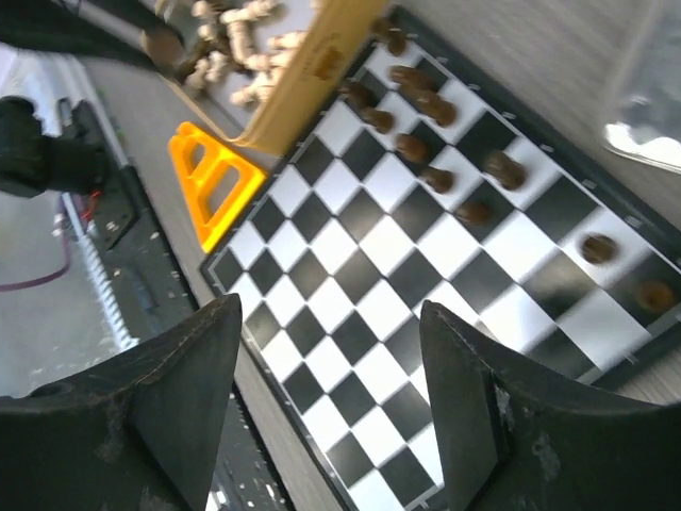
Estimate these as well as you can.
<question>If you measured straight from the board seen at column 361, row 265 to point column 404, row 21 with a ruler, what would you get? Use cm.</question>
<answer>It's about 17.8 centimeters.</answer>
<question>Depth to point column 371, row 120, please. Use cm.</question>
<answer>Somewhere near 31.4 centimeters.</answer>
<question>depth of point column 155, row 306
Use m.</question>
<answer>0.491 meters or so.</answer>
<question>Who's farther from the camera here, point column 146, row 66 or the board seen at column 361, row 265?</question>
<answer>The board seen at column 361, row 265, it's more distant.</answer>
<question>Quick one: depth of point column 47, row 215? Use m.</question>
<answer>I'd say 0.627 meters.</answer>
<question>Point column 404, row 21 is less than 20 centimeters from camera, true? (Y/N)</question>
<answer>N</answer>
